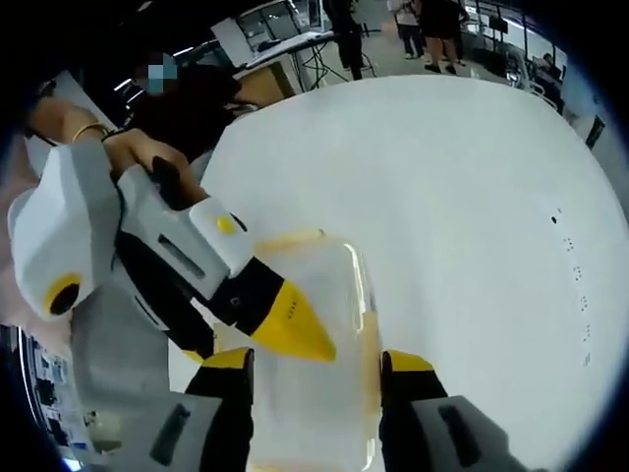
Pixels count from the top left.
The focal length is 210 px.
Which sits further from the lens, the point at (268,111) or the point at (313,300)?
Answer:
the point at (268,111)
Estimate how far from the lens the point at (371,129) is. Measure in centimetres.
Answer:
approximately 28.9 cm
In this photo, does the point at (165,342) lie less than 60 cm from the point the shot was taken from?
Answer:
yes
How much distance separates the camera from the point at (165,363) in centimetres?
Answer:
approximately 22.5 cm
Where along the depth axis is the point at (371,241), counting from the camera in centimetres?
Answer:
approximately 21.0 cm
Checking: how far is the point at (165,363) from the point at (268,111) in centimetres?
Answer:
approximately 59.7 cm
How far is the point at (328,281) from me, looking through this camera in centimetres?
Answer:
approximately 20.6 cm
